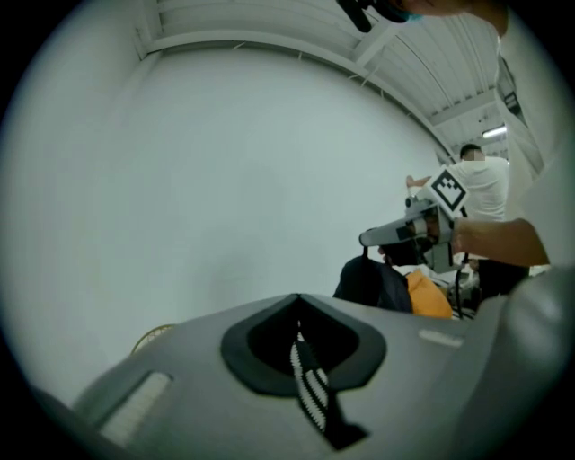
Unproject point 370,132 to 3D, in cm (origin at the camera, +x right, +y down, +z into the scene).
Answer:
(74.7, -90.2, 99.7)

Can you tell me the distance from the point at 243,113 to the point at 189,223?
707 millimetres

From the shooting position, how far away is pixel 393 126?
1.20 m

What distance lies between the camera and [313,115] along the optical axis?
80.2 centimetres

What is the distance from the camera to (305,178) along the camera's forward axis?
74.3 cm

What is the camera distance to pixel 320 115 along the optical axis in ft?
2.70

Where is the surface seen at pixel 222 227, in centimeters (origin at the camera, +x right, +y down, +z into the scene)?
(-31.9, -0.6, 59.6)

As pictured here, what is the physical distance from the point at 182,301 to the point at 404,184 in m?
1.97

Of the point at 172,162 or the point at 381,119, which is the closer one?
the point at 172,162

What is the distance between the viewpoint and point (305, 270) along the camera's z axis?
0.71m

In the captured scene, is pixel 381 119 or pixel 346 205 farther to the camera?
pixel 381 119

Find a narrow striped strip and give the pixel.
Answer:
(308,386)

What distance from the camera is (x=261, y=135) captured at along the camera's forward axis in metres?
0.68

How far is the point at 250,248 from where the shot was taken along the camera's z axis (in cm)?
63.1

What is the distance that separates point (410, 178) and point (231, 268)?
1888mm

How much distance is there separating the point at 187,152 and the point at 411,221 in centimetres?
90.3

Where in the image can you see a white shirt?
[476,184]

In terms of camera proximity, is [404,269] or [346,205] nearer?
[346,205]

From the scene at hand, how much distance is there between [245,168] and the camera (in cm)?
64.4
